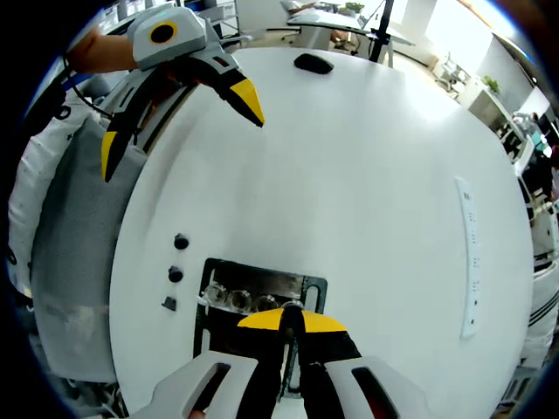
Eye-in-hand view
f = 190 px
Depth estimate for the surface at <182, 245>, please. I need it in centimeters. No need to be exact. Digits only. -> 19
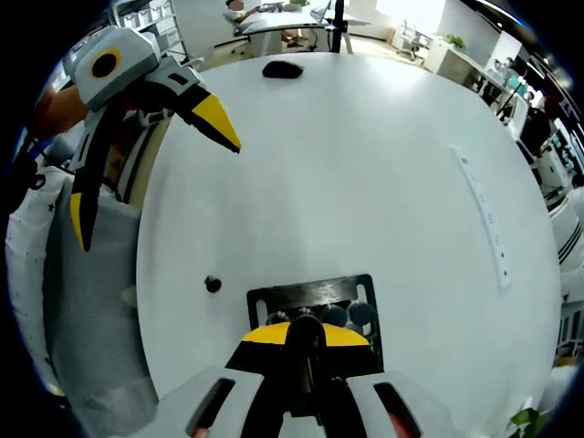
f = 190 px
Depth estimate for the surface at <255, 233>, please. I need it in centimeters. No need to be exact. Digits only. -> 22
